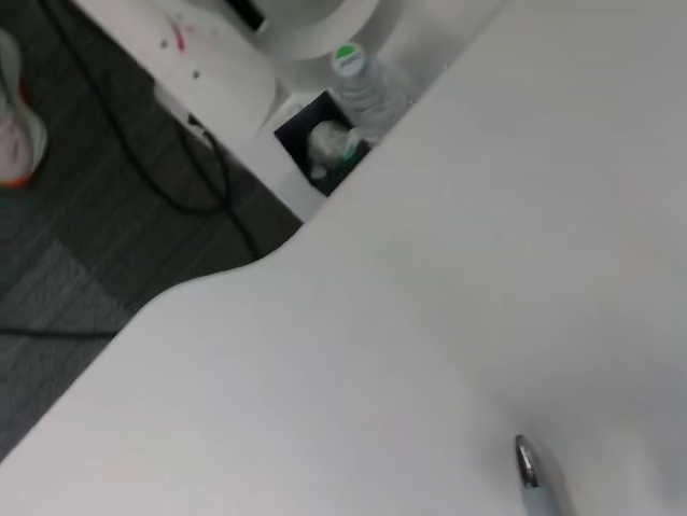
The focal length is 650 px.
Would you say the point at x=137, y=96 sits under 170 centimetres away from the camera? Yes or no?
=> yes
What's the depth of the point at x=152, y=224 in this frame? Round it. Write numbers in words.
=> one hundred nine centimetres
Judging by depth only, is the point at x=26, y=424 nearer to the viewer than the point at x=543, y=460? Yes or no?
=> no
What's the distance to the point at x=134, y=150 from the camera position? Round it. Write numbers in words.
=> one hundred eleven centimetres
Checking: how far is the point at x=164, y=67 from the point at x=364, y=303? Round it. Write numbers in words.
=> sixty-seven centimetres
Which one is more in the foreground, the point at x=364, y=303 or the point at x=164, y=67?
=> the point at x=364, y=303
